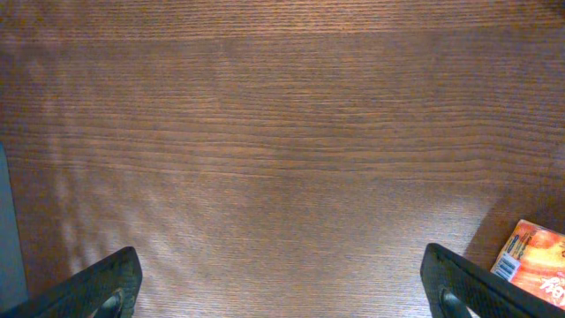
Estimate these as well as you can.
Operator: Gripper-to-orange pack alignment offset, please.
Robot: Right by 16.6 centimeters and down by 7.1 centimeters.
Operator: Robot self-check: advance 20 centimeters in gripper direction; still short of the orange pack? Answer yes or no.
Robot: No.
